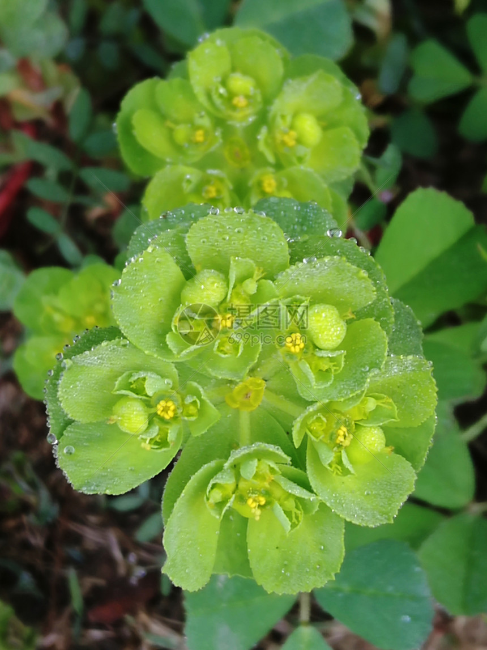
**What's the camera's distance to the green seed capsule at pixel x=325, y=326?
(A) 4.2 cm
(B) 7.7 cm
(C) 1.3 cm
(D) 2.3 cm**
B

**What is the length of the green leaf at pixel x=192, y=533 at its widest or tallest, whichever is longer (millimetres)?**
11 mm

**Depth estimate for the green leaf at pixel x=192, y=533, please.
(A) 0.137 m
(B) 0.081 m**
B

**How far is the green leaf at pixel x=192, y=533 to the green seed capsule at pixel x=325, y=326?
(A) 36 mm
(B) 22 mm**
B

